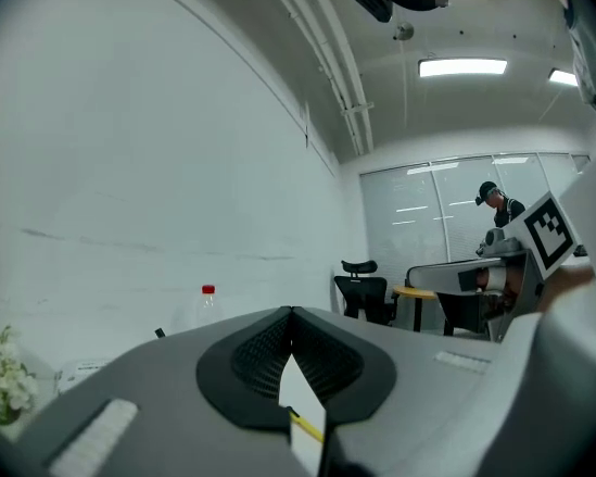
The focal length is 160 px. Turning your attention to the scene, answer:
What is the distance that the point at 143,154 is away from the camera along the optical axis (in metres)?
0.28

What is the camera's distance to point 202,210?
445 millimetres

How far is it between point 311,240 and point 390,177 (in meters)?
1.77

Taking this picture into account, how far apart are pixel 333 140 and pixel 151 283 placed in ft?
8.96

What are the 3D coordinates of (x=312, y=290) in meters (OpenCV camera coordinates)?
(0.099, 0.362, 1.113)

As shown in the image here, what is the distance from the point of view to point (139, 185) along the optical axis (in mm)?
282

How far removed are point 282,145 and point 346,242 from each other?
64.62 inches

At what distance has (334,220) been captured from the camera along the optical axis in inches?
68.65

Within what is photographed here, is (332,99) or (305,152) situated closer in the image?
(305,152)

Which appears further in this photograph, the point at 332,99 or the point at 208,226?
the point at 332,99

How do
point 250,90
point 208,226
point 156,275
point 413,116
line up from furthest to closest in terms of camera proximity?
point 413,116, point 250,90, point 208,226, point 156,275

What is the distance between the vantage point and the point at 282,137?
90.8 cm

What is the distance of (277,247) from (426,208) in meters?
2.13

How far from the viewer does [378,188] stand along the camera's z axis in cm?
216.7

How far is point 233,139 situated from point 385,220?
212.2 centimetres

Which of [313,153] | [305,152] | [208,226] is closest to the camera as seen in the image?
[208,226]

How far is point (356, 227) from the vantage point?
2.25 m

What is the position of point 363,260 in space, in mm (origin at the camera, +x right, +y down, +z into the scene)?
(891, 300, 2173)

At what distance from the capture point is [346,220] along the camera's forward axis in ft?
7.56

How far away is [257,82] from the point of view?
27.40 inches

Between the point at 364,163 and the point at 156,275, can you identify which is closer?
the point at 156,275

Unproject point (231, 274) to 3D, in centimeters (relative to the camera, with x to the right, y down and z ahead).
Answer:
(-22.6, 12.5, 53.2)

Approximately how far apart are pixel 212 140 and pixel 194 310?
21.74 inches
